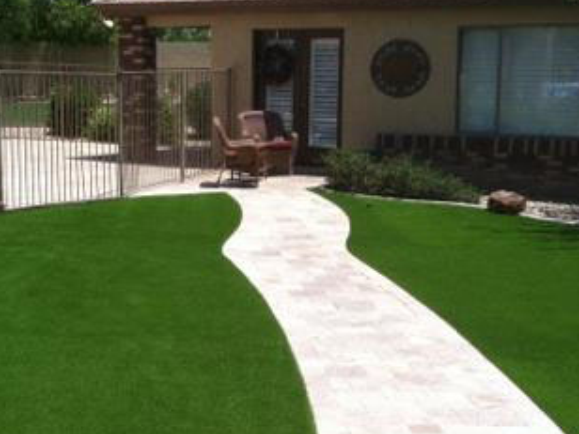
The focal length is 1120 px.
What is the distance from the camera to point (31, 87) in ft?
56.7

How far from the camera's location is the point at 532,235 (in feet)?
42.7

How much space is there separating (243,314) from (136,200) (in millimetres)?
7038

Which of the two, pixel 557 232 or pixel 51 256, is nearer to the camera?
pixel 51 256

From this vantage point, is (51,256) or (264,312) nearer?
(264,312)

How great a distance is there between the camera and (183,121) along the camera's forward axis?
57.0ft

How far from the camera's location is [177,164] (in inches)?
769

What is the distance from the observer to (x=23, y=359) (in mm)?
7156

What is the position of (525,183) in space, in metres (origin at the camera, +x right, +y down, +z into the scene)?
(3.40, -0.49, 16.41)

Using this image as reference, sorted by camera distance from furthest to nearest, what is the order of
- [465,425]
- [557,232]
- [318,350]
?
[557,232] → [318,350] → [465,425]

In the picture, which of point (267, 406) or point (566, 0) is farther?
point (566, 0)

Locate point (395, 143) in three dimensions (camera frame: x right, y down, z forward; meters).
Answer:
(1.62, -1.12, 17.27)

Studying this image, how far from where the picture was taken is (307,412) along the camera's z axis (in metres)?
6.29

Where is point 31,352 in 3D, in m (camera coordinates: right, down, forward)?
(-1.72, 0.90, 7.34)

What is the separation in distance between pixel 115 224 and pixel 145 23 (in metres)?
7.47

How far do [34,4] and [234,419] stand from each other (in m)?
42.2

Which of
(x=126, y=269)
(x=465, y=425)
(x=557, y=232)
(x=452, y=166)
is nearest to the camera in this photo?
(x=465, y=425)

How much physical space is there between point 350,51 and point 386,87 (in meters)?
0.86

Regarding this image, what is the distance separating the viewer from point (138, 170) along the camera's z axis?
17.2 m

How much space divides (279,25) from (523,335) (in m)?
11.1

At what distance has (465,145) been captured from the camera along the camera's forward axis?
661 inches

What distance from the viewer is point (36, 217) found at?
45.2 feet

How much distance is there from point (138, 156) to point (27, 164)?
8.44ft
